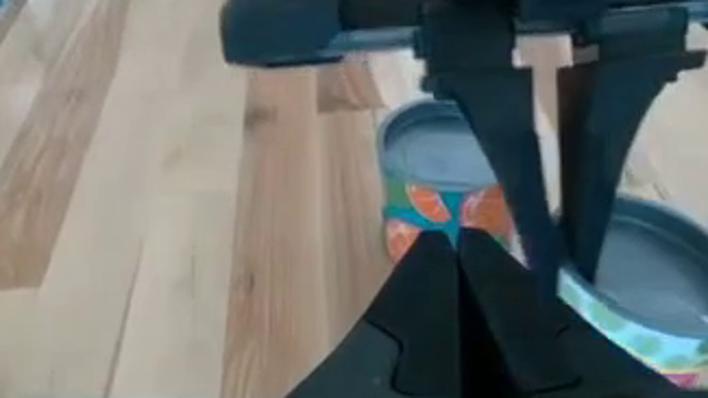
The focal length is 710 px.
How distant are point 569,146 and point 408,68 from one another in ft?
0.792

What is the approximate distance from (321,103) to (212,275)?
0.140m

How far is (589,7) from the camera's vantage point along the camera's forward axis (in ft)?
0.615

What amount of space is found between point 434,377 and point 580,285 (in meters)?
0.156

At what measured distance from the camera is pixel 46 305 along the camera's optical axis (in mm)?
319

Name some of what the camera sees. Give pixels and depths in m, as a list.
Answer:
- grey-topped can (658, 288): 0.223 m
- orange-labelled can (434, 183): 0.283 m

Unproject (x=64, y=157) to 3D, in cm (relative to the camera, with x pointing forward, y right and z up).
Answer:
(39.5, -16.1, 2.3)

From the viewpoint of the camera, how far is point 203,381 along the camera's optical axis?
287mm

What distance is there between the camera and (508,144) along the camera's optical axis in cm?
19.9

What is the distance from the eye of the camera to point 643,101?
7.60 inches

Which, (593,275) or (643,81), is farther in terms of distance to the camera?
(593,275)

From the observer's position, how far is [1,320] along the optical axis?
314mm

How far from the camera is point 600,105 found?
195mm

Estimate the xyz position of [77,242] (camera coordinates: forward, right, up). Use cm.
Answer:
(34.6, -13.3, -2.1)

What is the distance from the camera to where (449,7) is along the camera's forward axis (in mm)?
188

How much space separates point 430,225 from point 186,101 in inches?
7.98

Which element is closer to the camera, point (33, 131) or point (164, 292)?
point (164, 292)

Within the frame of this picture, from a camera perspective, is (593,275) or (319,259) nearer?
(593,275)
